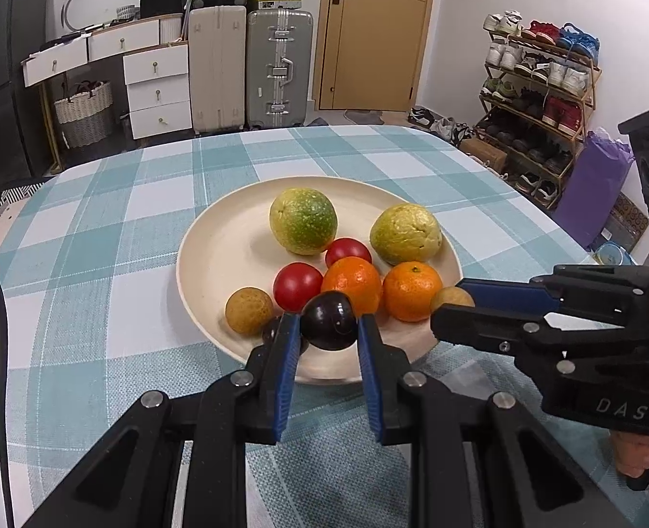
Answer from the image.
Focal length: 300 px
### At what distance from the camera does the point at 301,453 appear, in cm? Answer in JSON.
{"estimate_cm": 12.8}

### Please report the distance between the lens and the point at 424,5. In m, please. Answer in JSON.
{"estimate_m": 1.585}

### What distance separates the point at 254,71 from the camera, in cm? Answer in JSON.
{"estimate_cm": 126.0}

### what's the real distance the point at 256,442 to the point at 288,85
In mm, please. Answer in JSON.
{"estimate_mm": 1629}

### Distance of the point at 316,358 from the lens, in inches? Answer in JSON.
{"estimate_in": 6.5}

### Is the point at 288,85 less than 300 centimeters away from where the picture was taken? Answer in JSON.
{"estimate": true}

